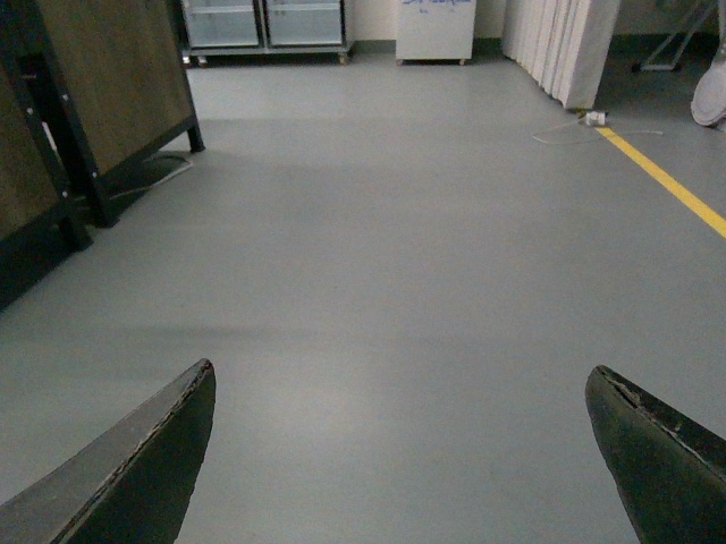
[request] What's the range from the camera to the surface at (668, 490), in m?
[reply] around 0.076 m
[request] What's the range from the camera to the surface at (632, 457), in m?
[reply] around 0.084 m
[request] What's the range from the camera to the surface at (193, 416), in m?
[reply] around 0.085 m
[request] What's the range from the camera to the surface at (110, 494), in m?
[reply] around 0.064 m
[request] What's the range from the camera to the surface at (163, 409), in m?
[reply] around 0.079 m
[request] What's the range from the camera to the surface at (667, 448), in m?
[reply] around 0.075 m
